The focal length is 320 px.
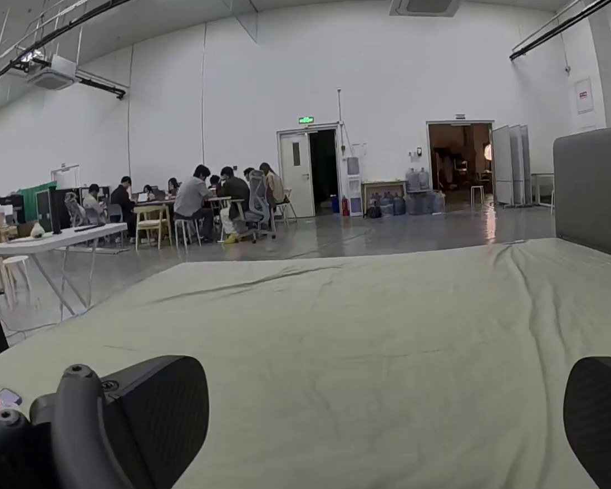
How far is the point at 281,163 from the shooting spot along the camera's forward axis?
288.28 inches

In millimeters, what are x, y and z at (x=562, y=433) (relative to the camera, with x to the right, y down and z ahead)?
(324, 280, 287)

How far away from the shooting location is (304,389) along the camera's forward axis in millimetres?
548

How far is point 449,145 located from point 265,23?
5.650 meters

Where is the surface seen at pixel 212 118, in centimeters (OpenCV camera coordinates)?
(-239.7, -297.1, 728.9)

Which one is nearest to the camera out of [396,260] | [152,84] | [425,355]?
[425,355]

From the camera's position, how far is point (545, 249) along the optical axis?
1068 mm

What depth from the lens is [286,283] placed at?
1.157m

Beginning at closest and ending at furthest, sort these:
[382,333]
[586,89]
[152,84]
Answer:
1. [382,333]
2. [586,89]
3. [152,84]

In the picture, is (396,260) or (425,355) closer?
(425,355)

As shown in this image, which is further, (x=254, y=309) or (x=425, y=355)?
(x=254, y=309)

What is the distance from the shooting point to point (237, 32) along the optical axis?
6.754m

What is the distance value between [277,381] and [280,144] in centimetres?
716.2

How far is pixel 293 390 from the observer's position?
546mm

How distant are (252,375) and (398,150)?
6.888 m

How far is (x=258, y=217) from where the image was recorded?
4.843 meters

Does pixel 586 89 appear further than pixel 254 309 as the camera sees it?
Yes

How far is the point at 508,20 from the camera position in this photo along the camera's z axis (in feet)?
17.778

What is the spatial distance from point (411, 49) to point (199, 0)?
5.241 m

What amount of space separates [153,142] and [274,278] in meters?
8.041

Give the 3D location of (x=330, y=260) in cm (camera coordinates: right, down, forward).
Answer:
(10.8, 7.3, 140.9)

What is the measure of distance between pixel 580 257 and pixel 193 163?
8002 mm

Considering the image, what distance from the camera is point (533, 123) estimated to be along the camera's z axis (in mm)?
5911
